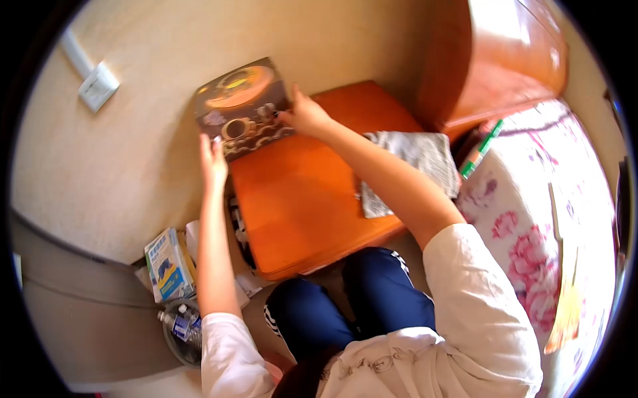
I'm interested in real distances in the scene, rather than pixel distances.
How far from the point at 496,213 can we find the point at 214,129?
654mm

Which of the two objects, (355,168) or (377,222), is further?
(377,222)

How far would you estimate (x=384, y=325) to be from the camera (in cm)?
36.1

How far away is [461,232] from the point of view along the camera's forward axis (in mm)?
187

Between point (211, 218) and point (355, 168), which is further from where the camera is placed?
point (211, 218)

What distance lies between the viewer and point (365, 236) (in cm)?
33.5

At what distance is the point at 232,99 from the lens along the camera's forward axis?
0.953 ft

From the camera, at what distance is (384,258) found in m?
0.436

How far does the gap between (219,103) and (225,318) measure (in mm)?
356

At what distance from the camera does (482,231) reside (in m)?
0.405

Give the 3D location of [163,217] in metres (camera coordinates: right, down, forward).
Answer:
(-0.672, 0.042, 0.679)

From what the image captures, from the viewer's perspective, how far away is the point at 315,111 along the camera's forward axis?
1.000 ft

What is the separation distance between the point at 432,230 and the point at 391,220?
13.0cm

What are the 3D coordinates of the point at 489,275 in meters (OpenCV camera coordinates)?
(0.163, 0.065, 0.138)

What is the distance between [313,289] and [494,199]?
0.498m

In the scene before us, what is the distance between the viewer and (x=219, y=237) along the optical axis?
0.320 meters

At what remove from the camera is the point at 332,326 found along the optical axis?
40.8cm

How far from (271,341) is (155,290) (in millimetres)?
540

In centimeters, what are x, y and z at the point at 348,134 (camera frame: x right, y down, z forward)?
(3.9, -10.5, 27.7)

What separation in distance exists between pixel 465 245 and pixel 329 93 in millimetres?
478

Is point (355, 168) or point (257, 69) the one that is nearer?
point (355, 168)
